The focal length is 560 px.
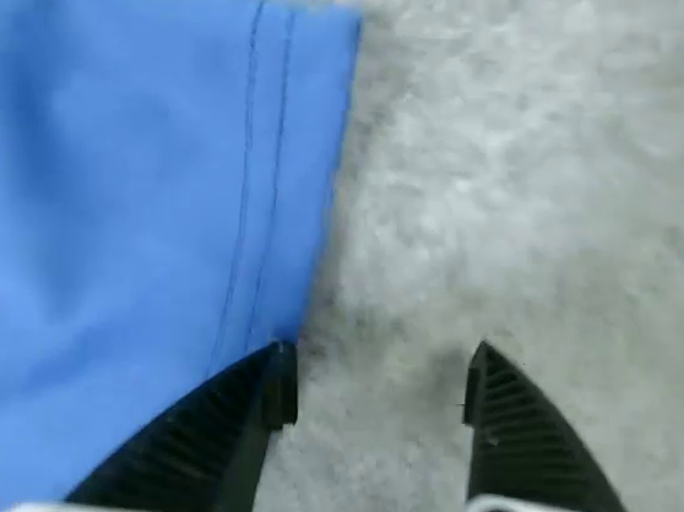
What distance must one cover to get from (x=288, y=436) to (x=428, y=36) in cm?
10.6

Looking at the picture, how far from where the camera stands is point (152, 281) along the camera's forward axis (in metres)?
0.126

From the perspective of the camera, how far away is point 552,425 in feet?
0.319

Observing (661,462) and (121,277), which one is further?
(661,462)

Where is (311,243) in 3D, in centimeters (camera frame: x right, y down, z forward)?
(-0.7, -0.3, 12.6)

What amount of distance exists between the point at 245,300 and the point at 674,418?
0.117m

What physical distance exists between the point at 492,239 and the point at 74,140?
0.308ft

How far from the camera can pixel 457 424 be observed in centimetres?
15.2

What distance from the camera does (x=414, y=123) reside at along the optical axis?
0.116 meters

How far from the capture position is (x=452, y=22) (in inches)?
4.28

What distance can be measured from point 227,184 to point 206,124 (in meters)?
0.013

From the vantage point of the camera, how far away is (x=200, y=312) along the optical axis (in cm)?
12.9

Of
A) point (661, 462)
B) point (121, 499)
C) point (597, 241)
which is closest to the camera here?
point (121, 499)

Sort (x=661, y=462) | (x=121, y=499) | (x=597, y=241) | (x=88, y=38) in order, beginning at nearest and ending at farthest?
(x=121, y=499)
(x=88, y=38)
(x=597, y=241)
(x=661, y=462)

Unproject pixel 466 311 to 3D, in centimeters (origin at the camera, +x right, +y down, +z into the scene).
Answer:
(3.0, 1.3, 13.6)

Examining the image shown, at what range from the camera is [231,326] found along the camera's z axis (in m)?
0.131

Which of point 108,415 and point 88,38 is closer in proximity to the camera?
point 88,38

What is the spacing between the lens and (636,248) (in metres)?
0.131

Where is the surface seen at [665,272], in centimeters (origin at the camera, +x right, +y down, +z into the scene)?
(7.4, 0.4, 13.3)

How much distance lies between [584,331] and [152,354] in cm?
10.4

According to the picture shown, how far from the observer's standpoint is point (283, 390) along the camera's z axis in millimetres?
119

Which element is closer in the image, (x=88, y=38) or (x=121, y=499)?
(x=121, y=499)
